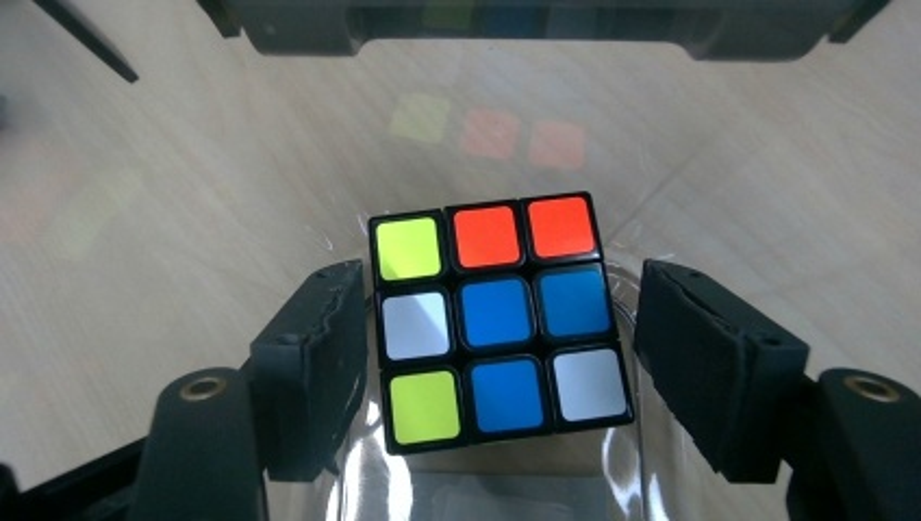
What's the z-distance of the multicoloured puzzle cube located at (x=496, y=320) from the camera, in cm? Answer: 10.8 centimeters.
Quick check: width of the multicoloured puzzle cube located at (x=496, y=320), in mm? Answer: Approximately 46 millimeters.
